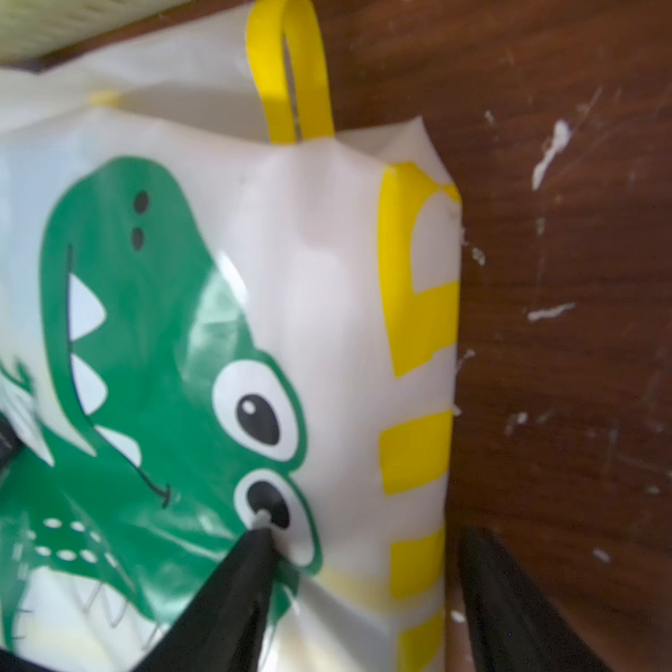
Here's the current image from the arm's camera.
The raincoat at [203, 291] is positioned to the gripper's left.
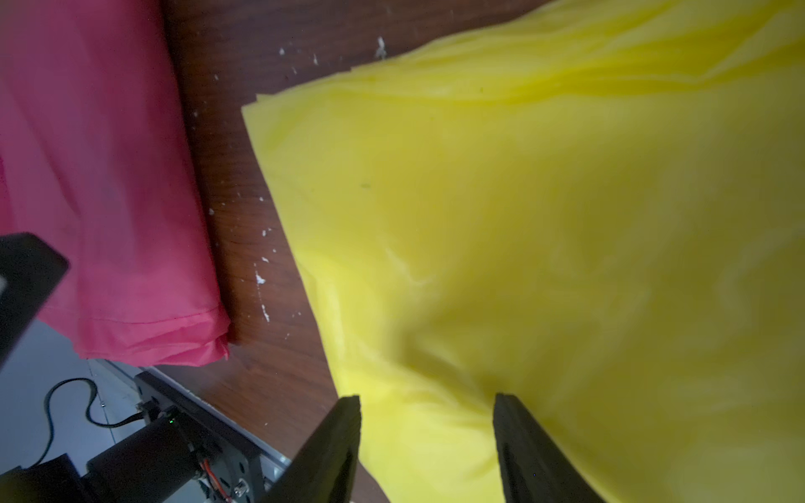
The pink folded raincoat at [88, 175] is positioned to the gripper's left.
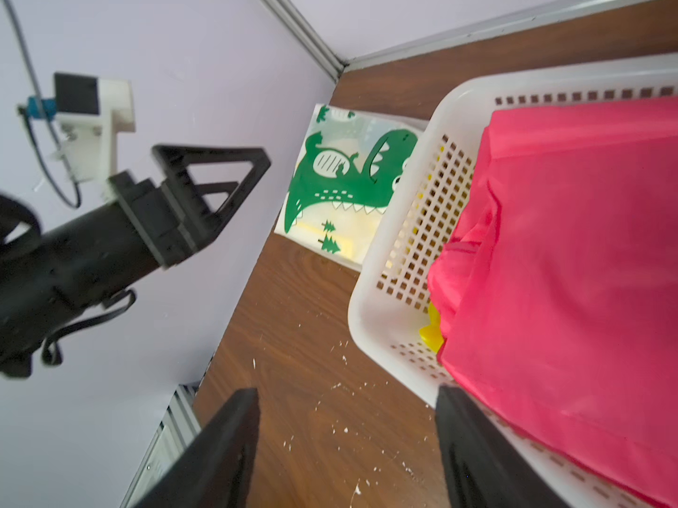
The basket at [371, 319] is positioned to the gripper's right.
